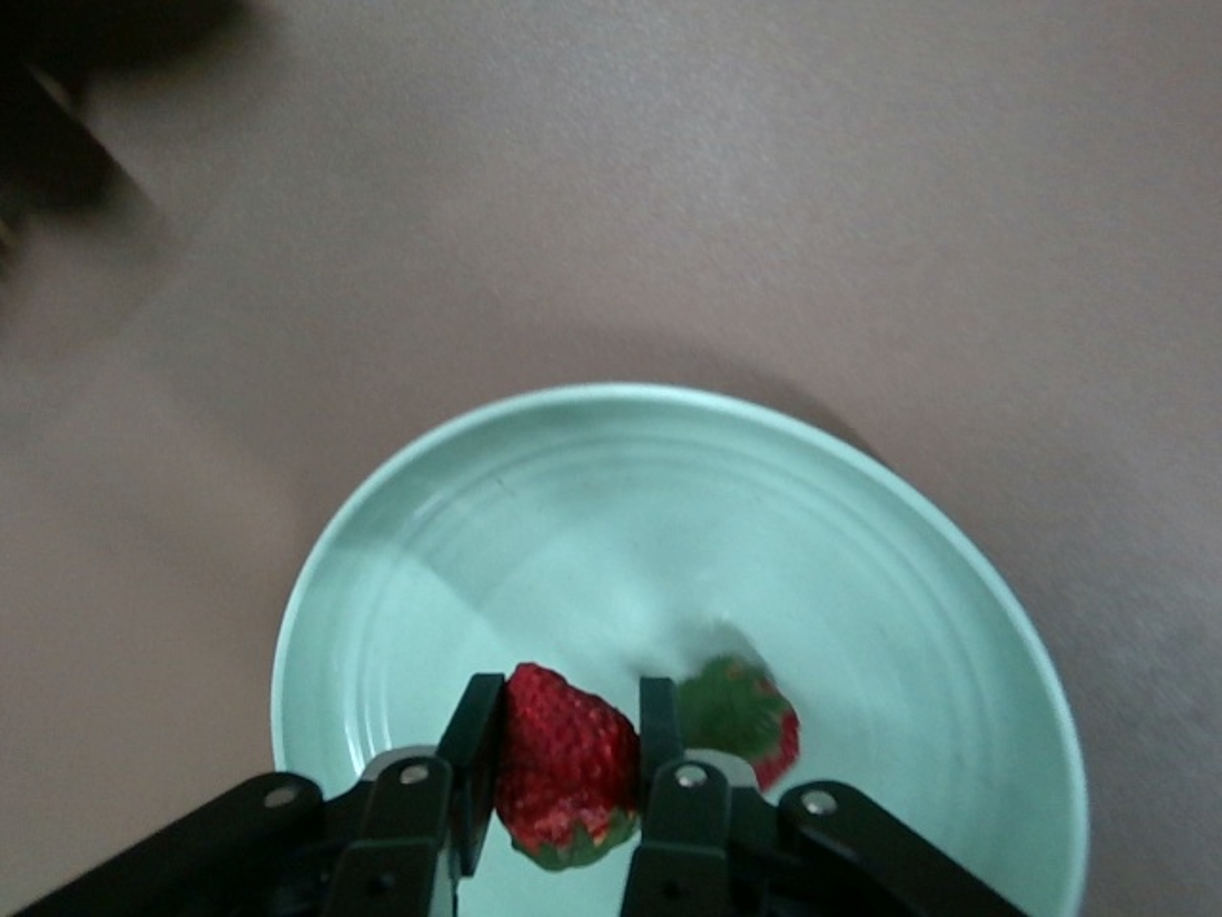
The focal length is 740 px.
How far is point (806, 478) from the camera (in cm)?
17.1
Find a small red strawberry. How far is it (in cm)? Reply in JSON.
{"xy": [736, 711], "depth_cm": 18.0}
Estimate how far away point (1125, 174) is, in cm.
15.6
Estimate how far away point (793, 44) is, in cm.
16.6
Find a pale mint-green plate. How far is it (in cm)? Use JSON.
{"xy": [604, 533], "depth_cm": 19.3}
